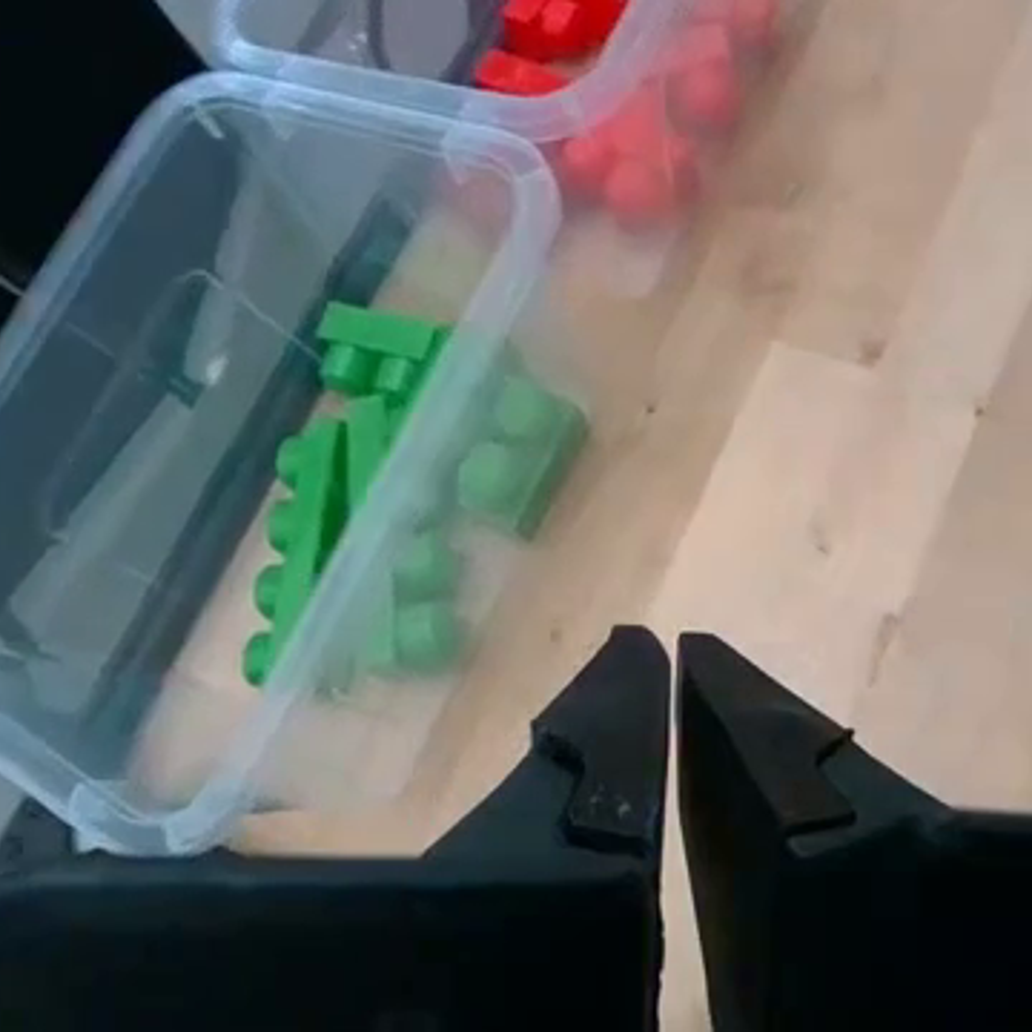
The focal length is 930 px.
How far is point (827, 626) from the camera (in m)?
0.372
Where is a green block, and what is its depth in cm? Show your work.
Position in the image: (508, 477)
Edge pixels: (487, 519), (552, 394)
Size in the image = √((552 - 487)² + (519 - 394)²) = 141 px
Real size ≈ 5.9 cm
Depth = focal length · real size / size in the image = 930 · 5.9 / 141 = 38.9 cm
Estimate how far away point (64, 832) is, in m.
0.427
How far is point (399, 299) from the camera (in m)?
0.479
